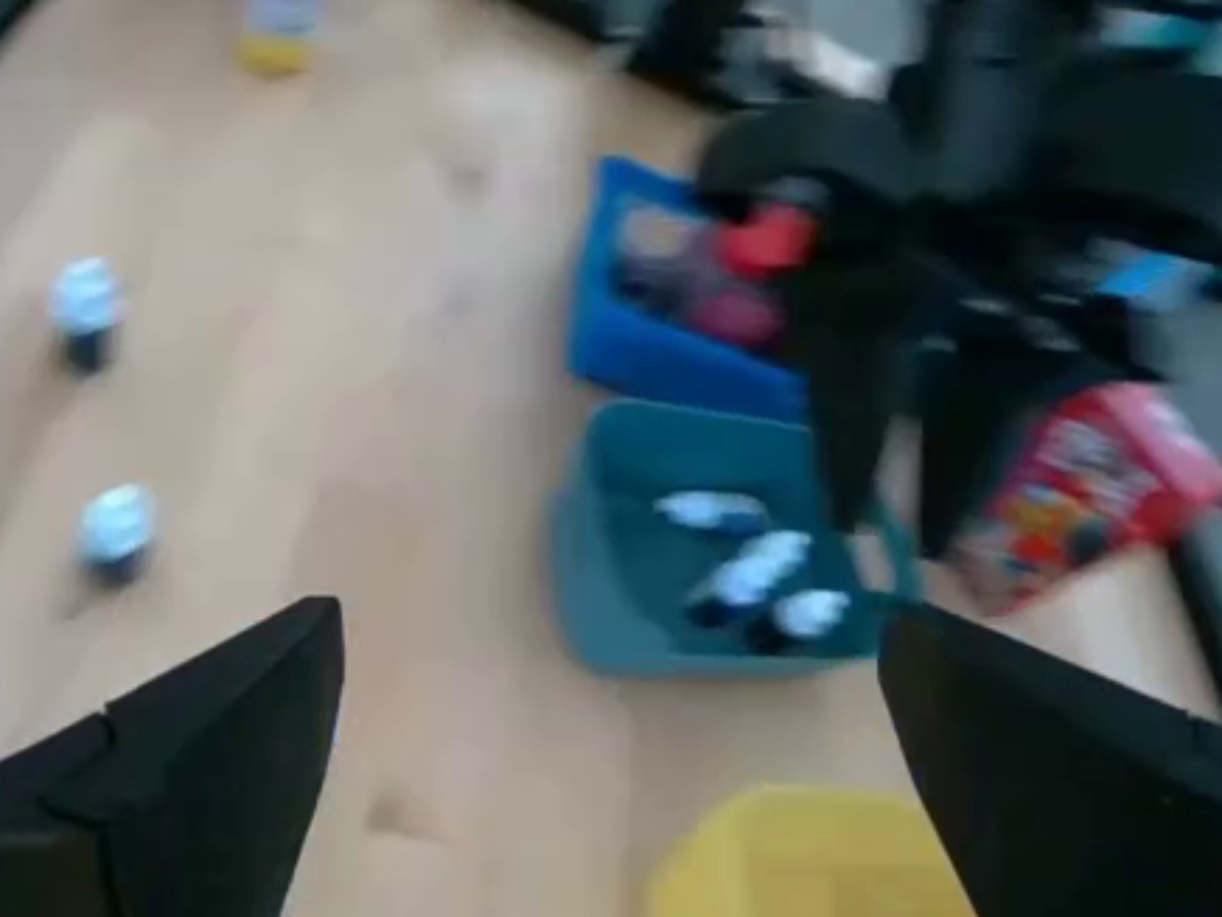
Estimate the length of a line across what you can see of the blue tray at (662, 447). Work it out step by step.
True size ≈ 11.2 cm
Edge pixels: (737, 416), (737, 677)
Apparent size = 677 - 416 = 261 px
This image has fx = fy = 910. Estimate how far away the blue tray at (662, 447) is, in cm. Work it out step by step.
Distance = focal length * true size / apparent size = 910 * 11.2 / 261 = 39.0 cm
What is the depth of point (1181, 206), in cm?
21.6
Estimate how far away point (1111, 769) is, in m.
0.070
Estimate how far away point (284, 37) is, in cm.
46.1
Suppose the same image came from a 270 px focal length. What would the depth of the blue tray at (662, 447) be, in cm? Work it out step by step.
Distance = focal length * true size / apparent size = 270 * 11.2 / 261 = 11.6 cm
